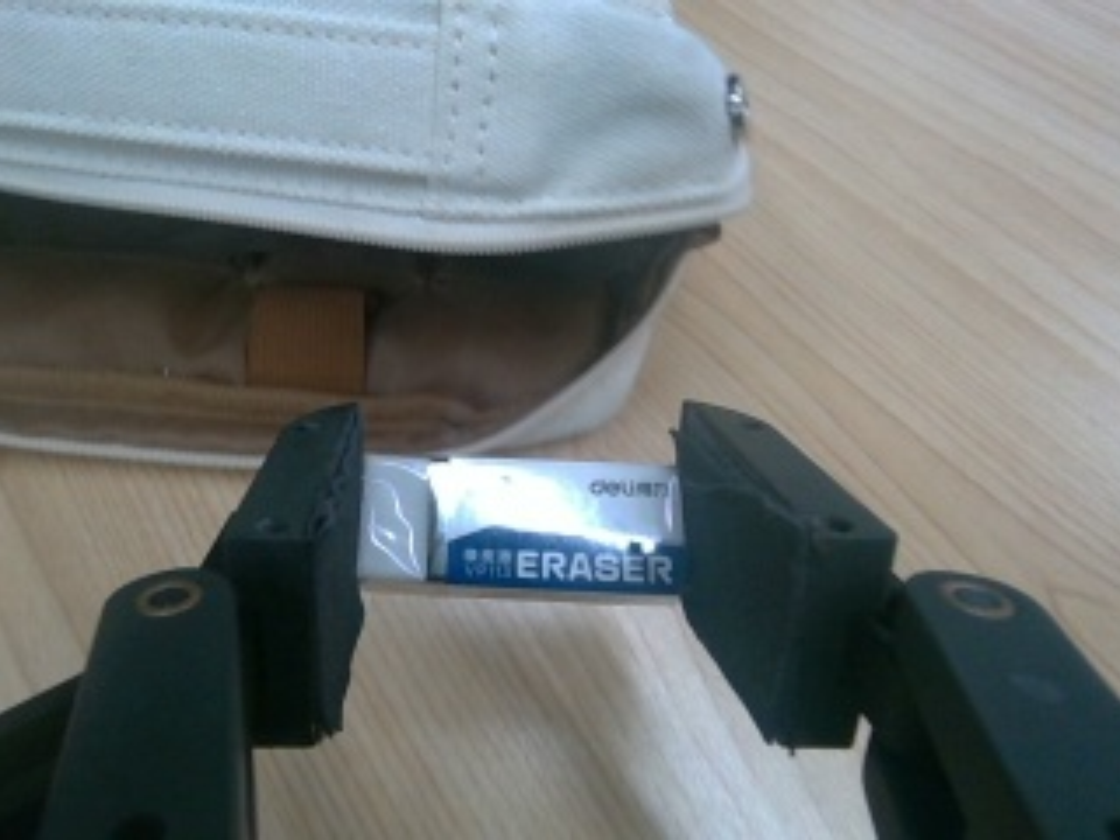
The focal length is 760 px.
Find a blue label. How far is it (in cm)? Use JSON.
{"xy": [509, 558], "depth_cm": 8.3}
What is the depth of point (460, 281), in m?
0.168
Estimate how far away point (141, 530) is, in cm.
15.8
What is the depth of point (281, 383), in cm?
16.5
